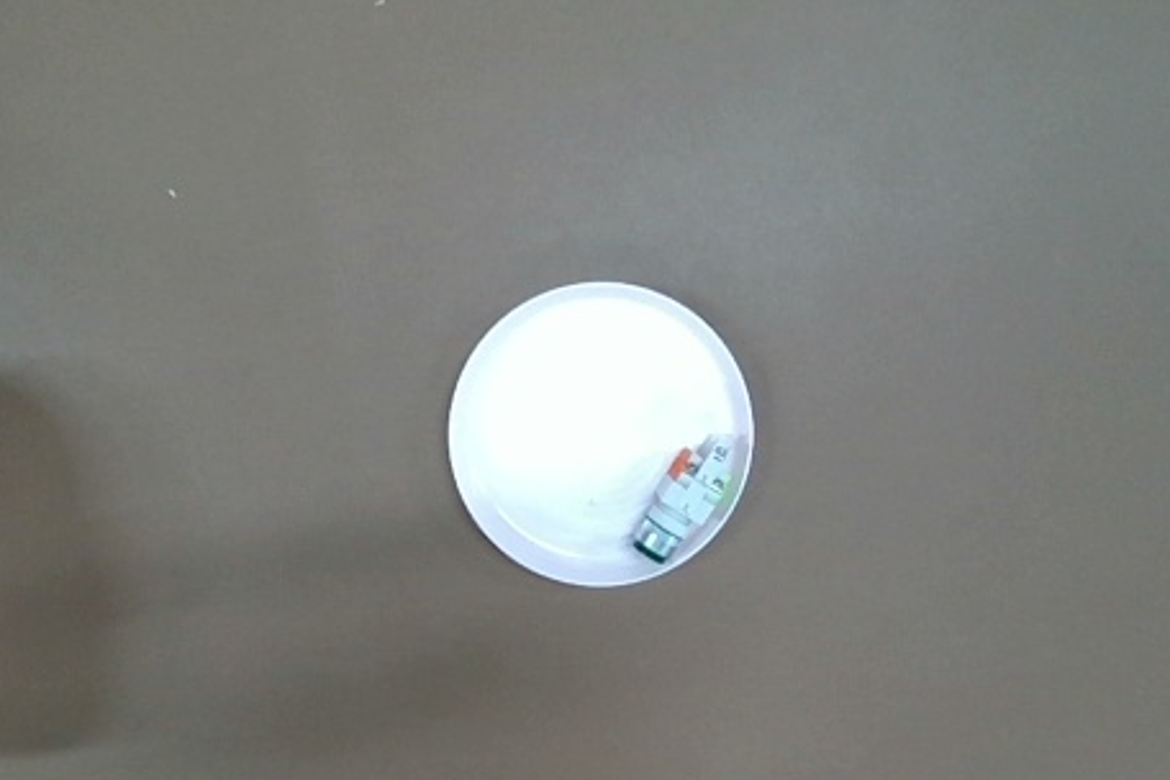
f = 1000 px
From the image, the width of the white plate at pixel 596,381 is estimated at 18.5 cm.
The white plate at pixel 596,381 has a depth from the camera of 61.0 cm.
